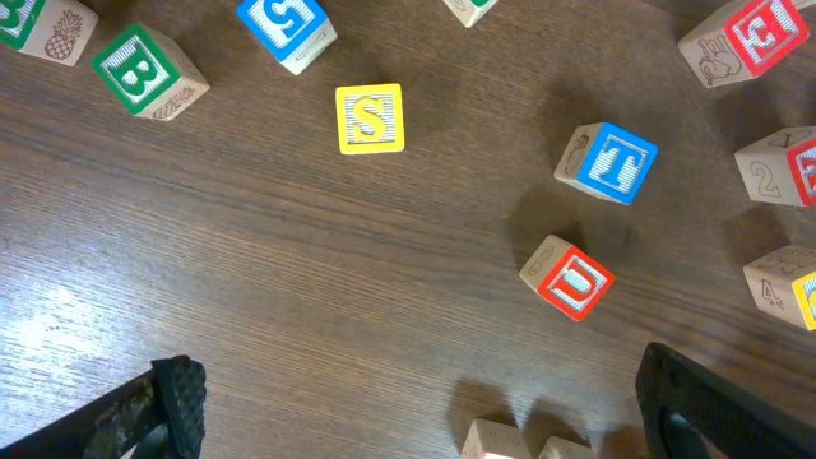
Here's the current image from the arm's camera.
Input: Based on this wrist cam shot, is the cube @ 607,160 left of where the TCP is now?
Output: no
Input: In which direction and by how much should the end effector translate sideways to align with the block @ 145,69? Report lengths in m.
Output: left by 0.118
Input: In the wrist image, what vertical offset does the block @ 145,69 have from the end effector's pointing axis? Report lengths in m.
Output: up by 0.056
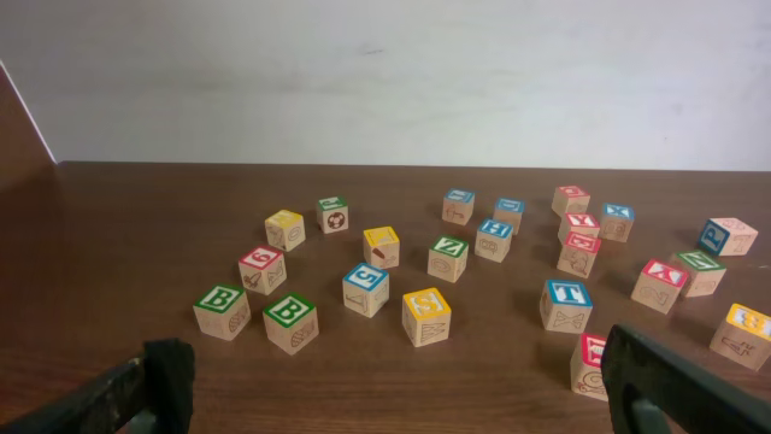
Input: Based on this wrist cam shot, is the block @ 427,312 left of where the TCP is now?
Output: no
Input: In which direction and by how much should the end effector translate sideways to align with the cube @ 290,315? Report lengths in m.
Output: left by 0.073
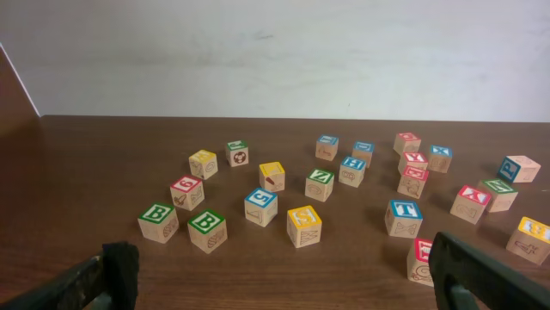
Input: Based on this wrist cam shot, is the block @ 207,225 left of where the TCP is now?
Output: yes
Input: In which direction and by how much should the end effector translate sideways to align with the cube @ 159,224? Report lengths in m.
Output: left by 0.125
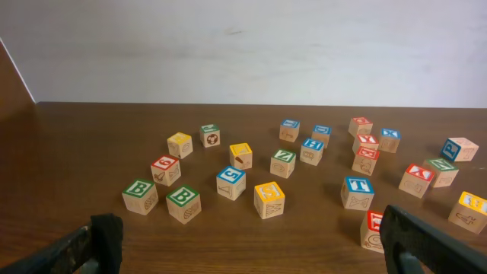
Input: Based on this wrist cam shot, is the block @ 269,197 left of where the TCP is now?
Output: no
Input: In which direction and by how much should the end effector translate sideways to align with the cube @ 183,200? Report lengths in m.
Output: left by 0.072
